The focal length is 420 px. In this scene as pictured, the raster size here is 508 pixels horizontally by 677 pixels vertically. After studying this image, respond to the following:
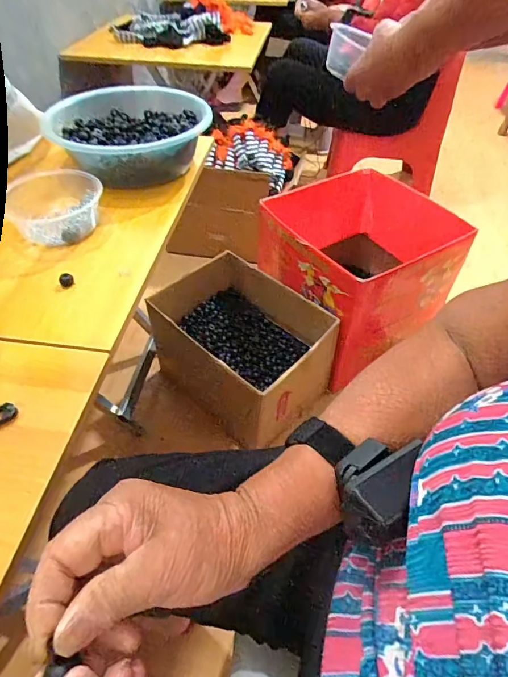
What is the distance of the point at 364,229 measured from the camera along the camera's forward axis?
1146mm

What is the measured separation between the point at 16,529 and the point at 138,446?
59.2cm

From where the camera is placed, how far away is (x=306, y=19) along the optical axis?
3.824ft

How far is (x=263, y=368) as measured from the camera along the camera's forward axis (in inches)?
38.58

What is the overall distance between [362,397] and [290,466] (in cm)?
6.8

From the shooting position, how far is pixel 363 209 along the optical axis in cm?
109.7

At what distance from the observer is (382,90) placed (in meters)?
0.580

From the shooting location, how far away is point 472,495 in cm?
17.7

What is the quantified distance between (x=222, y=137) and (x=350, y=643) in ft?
3.998

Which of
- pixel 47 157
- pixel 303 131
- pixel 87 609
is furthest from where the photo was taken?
pixel 303 131

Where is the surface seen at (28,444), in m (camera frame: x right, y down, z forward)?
(-0.212, 0.100, 0.394)

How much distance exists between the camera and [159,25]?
1310 mm

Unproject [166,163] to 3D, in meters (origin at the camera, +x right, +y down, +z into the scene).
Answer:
(-0.145, -0.290, 0.698)

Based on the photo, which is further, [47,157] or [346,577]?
[47,157]

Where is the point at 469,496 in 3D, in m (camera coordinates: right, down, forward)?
(0.092, 0.067, 0.179)

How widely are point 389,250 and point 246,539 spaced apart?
3.526 feet

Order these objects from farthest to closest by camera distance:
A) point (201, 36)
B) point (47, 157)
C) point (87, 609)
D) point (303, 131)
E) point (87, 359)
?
1. point (303, 131)
2. point (201, 36)
3. point (47, 157)
4. point (87, 359)
5. point (87, 609)

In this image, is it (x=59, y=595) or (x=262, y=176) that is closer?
(x=59, y=595)

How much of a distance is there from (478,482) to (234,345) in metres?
0.826

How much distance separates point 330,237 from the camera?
3.877 ft

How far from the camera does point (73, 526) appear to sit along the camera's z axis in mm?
220

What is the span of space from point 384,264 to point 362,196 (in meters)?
0.238

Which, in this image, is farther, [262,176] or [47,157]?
[262,176]
